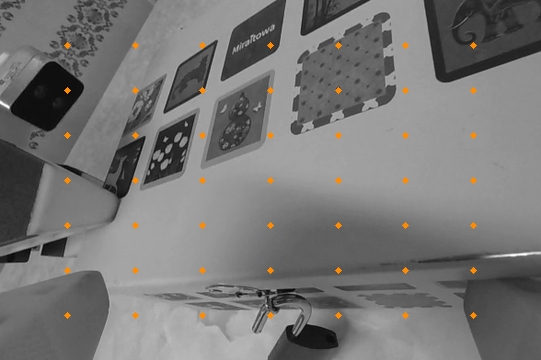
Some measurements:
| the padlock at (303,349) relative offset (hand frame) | 0.7 centimeters right; 6.9 centimeters down; 3.2 centimeters forward. |
